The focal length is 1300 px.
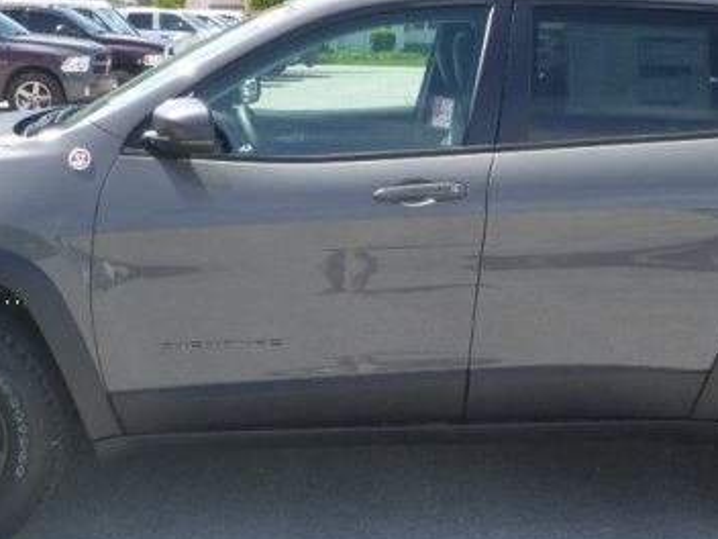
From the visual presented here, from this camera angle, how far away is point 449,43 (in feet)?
14.1

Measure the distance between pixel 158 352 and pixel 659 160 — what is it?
1715 mm

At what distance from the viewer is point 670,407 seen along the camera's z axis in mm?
4264

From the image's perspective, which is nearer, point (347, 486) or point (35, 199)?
point (35, 199)

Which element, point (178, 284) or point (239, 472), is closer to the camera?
point (178, 284)

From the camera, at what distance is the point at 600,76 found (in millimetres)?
4247

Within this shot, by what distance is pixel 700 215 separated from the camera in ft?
13.5

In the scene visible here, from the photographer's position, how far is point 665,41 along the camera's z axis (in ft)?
14.0

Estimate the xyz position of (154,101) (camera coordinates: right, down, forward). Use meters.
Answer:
(-0.66, -0.54, 4.19)

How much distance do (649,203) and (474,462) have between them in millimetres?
1501

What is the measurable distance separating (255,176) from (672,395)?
1.53m

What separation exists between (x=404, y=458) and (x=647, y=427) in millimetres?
1217

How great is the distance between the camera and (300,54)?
4265 mm

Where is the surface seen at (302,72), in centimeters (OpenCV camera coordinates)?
(-19, -66, 432)

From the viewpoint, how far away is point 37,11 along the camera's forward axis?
76.2ft

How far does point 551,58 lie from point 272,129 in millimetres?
952

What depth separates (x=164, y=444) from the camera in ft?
14.0

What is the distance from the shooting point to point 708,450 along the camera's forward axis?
533 centimetres

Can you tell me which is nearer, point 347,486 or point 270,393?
point 270,393

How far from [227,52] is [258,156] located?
1.22ft

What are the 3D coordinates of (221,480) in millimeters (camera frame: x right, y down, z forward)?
(-518, 794, 4979)
